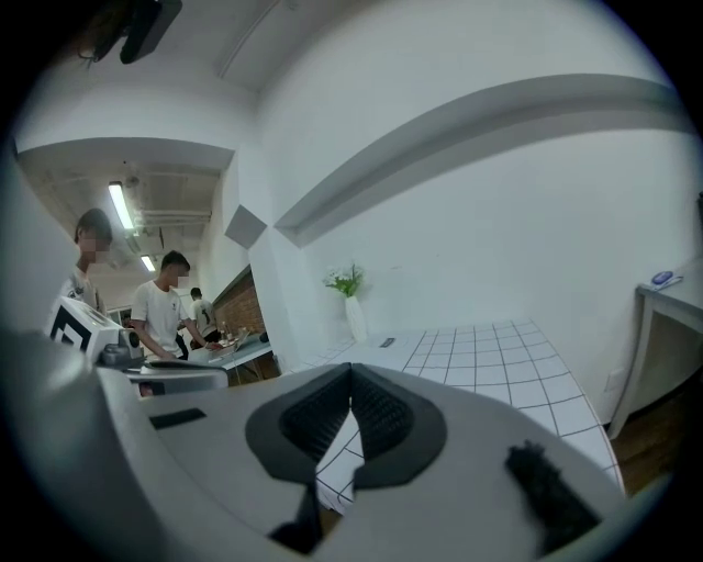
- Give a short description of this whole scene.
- A wide fisheye view shows a bright room with white walls and a white surface marked with a dark grid, with dark gripper jaws in the foreground. A vase of flowers stands near the wall. On the left, a few people in light shirts are in an area lit by ceiling lights.
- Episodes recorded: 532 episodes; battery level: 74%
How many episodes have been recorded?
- 532 episodes have been recorded.
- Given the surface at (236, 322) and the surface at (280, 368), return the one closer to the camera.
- The surface at (280, 368).
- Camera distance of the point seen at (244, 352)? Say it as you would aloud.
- One hundred five centimetres.
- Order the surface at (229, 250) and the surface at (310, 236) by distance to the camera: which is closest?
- The surface at (310, 236).
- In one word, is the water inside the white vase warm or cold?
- Unknown
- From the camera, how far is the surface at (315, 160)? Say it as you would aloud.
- Fifty-eight centimetres.
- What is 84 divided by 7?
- 84 divided by 7 is 12.
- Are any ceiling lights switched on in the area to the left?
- Yes, they are on.
